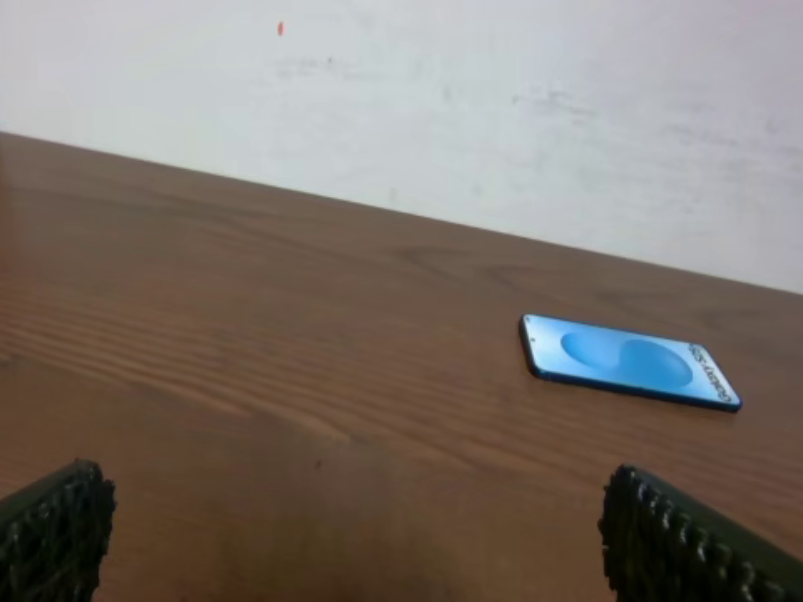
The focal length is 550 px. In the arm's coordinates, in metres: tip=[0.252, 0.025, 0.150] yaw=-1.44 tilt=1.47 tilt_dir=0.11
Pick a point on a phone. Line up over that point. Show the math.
Phone: pixel (579, 353)
Where the gripper would land: below the picture
Error right in the picture ~ 0.187 m
Error up in the picture ~ 0.263 m
Picture right, in the arm's axes = (cos(yaw), sin(yaw)) = (cos(-1.44), sin(-1.44)) = (0.130, -0.991)
Picture up, in the arm's axes = (-sin(yaw), cos(yaw)) = (0.991, 0.130)
Move = error right * picture right + error up * picture up = 0.187 * (0.130, -0.991) + 0.263 * (0.991, 0.130) = (0.285, -0.151) m
Goal = tip + move = (0.252, 0.025) + (0.285, -0.151) = (0.537, -0.126) m
Length of the move = sqrt(0.285**2 + (-0.151)**2) = 0.323 m
Lined up before the move (within 0.02 m)? 0.323 >= 0.02, so no
